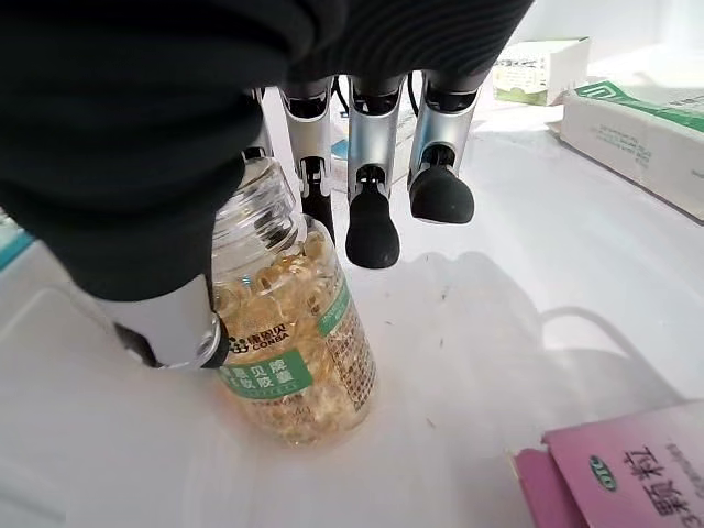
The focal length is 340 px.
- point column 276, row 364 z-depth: 9.8 cm
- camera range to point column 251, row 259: 8.7 cm
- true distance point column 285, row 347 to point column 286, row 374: 1.1 cm
